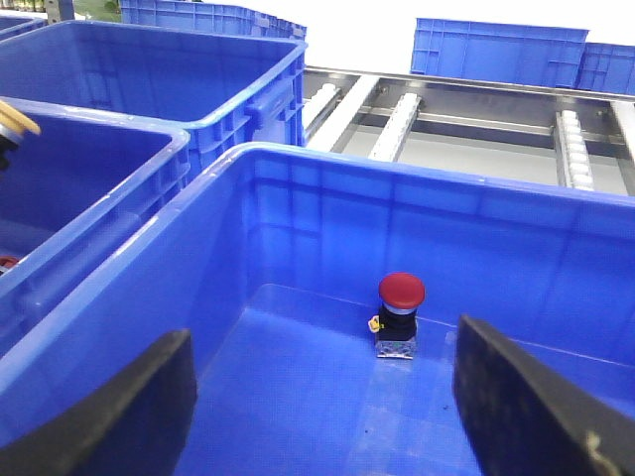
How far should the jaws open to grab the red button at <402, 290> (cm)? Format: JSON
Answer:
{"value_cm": 4}
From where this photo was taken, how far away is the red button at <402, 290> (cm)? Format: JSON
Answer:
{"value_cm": 39}
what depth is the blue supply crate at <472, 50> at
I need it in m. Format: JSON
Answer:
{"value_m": 1.12}
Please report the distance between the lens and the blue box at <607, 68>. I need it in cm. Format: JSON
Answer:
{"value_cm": 124}
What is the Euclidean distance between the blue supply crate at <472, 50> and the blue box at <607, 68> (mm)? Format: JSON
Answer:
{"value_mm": 397}
